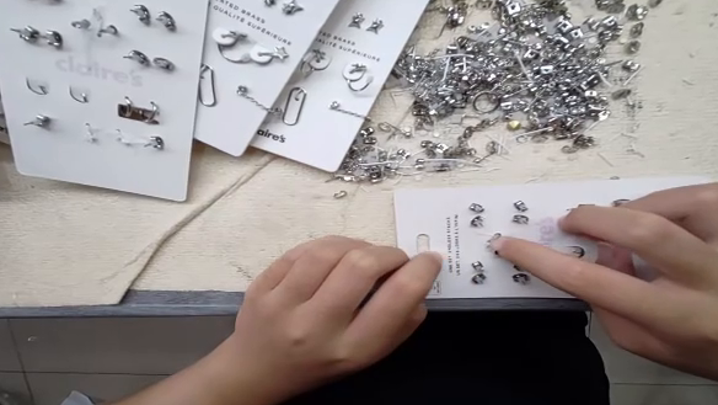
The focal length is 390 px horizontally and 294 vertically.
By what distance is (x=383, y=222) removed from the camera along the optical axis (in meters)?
0.18

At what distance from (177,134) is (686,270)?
19.8cm

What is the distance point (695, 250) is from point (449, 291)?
0.10 meters

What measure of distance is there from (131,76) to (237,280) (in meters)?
0.13

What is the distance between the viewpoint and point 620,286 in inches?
5.13

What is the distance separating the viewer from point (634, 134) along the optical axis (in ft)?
0.54

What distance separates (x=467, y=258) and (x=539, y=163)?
66 millimetres

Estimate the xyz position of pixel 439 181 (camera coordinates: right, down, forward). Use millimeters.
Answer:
(37, -13, 177)

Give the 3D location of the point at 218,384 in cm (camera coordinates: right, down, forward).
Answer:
(-6.9, 11.9, 18.8)

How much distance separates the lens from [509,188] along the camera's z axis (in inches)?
6.88

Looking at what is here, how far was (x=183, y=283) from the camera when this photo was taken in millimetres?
200

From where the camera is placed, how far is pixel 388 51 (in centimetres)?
15.6

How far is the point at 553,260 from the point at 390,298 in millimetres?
64

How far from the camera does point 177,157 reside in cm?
17.1

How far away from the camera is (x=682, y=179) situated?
0.17 m

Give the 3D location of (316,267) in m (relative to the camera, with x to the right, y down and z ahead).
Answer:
(-0.016, 0.033, 0.148)

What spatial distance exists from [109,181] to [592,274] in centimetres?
20.3

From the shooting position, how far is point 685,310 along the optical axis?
125mm
